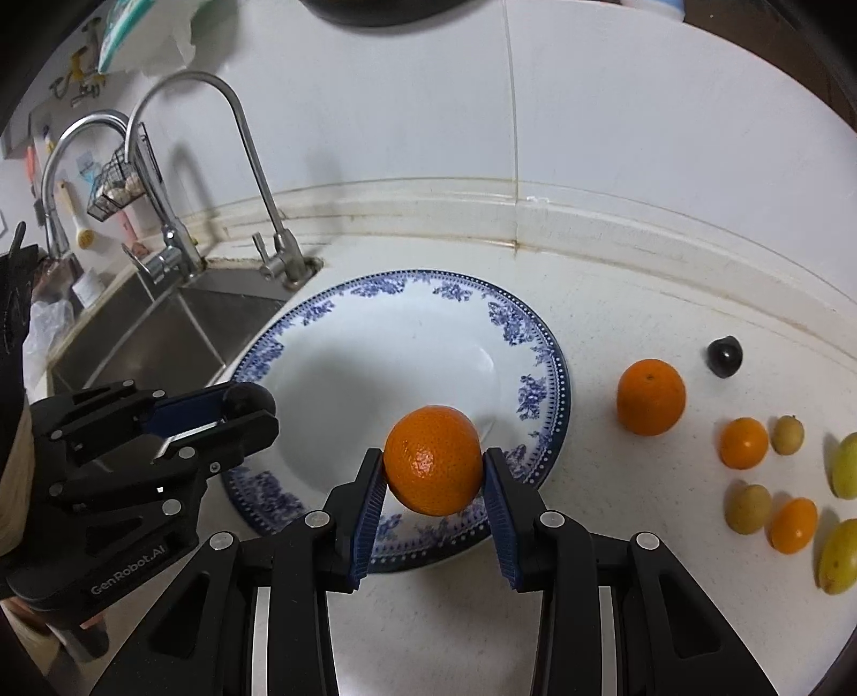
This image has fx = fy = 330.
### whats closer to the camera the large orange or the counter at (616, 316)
large orange

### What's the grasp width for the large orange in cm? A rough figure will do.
3

